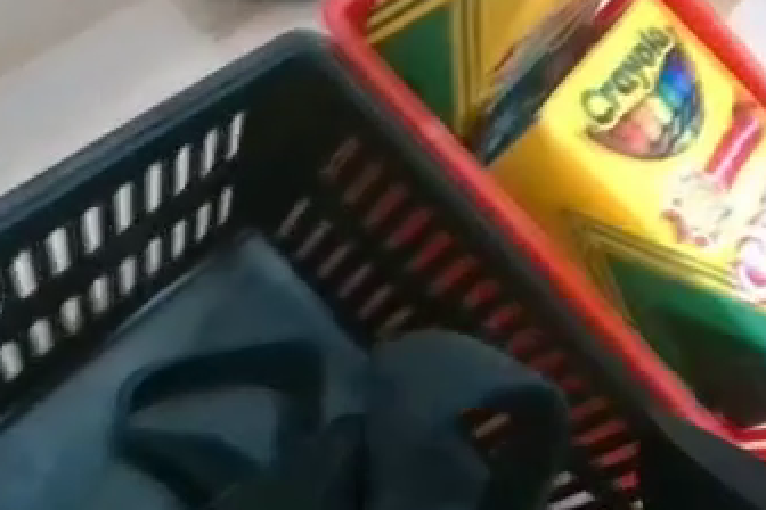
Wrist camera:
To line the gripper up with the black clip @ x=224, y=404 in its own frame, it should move 6.0 cm to the left and 2.1 cm down.
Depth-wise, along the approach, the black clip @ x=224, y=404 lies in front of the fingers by 5.3 cm.
